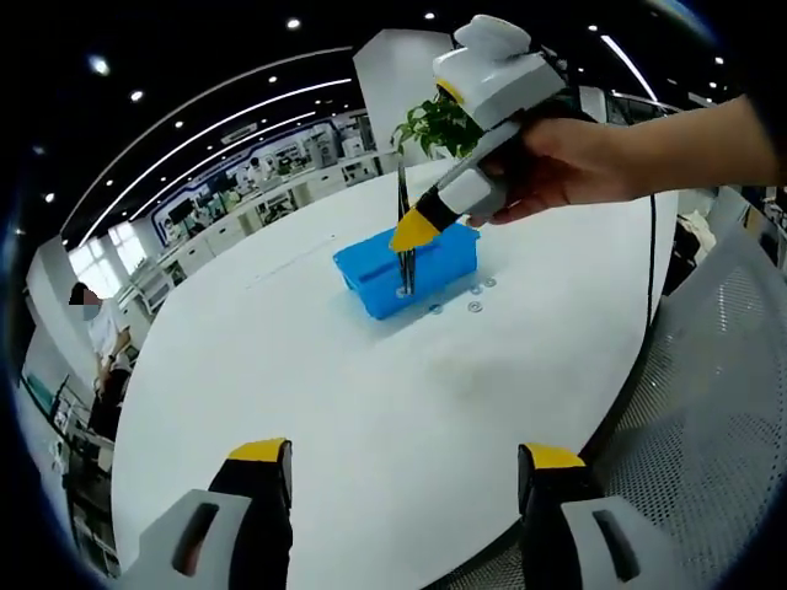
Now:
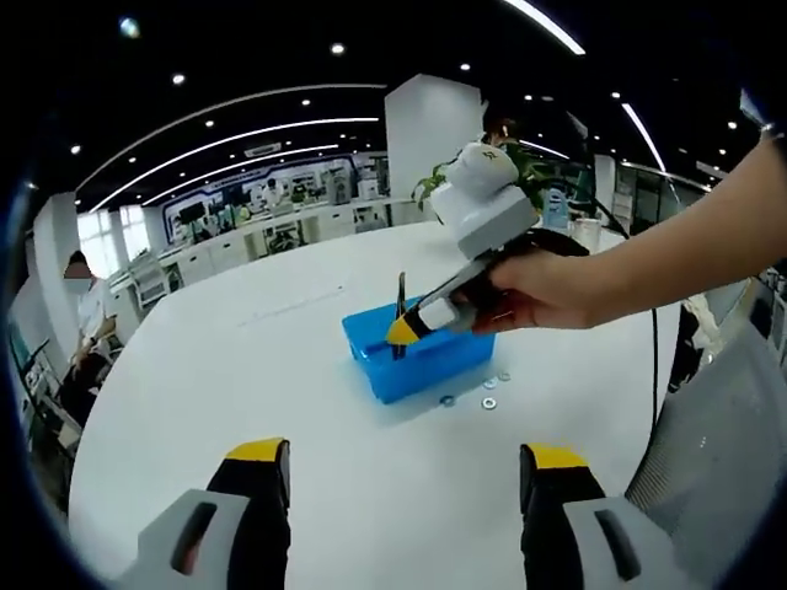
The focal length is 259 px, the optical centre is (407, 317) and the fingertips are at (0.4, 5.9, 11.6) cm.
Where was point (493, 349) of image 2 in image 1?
[477, 261]
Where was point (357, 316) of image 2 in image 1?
[348, 250]
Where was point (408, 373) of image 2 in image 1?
[399, 289]
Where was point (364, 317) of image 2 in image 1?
[355, 250]
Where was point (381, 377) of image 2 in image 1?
[374, 298]
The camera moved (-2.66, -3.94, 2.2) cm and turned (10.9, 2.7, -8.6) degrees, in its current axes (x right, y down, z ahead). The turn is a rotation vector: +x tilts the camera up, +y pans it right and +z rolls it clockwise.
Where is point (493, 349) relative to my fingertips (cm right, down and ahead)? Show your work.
In image 1: (477, 261)
Lens distortion: too large to triangulate
Estimated depth ~ 31.4 cm
Right of the camera ~ 10.9 cm
Down from the camera ~ 4.1 cm
Offset = (right, down, depth) - fingertips = (10.9, 4.1, 31.4) - (0.4, 5.9, 11.6) = (10.5, -1.8, 19.8) cm
If I closed now, would that point be between the fingertips? no
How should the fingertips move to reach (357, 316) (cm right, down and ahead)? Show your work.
In image 1: (348, 250)
Lens distortion: too large to triangulate
Estimated depth ~ 32.9 cm
Right of the camera = (x - centre x) * depth / focal length = (357 - 407) * 32.9 / 259 = -6.4 cm
Down from the camera = (y - centre y) * depth / focal length = (316 - 317) * 32.9 / 259 = -0.1 cm
Offset = (right, down, depth) - fingertips = (-6.4, -0.1, 32.9) - (0.4, 5.9, 11.6) = (-6.8, -6.0, 21.3) cm
If I closed now, would that point be between the fingertips? no
